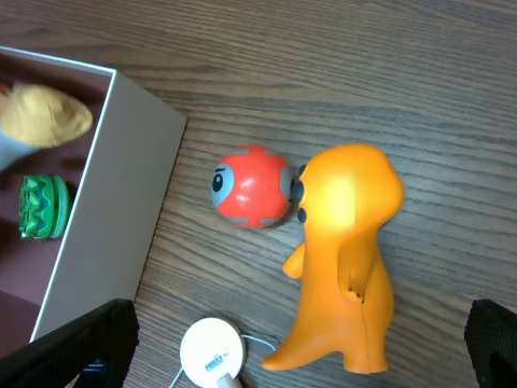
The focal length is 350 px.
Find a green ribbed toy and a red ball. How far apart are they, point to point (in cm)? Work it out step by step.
Green ribbed toy: at (44, 195), depth ≈ 27.1 cm
Red ball: at (252, 176), depth ≈ 22.5 cm
Offset in the image plane ≈ 16.9 cm
Depth offset = 27.1 - 22.5 = 4.6 cm
Total distance = √(offset in the image plane² + depth offset²) = √(16.9² + 4.6²) = 17.5 cm
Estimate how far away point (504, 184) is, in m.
0.250
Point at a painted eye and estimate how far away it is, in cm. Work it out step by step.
Location: (224, 177)
Opposite edges: (221, 164), (221, 202)
Size in the image = 202 - 164 = 38 px
Real size ≈ 2.5 cm
Depth = focal length × real size / size in the image = 350 × 2.5 / 38 = 23.0 cm
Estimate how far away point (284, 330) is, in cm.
26.4
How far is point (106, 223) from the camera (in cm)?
22.8
